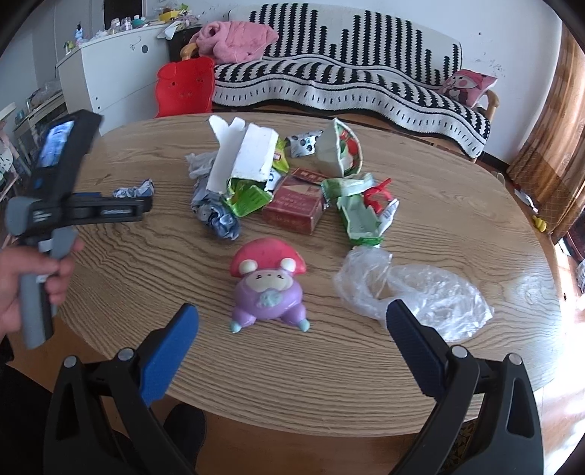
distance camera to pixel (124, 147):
406 mm.
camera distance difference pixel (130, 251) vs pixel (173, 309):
38 mm.
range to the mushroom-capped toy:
169 mm.
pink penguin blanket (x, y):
No pink penguin blanket visible.
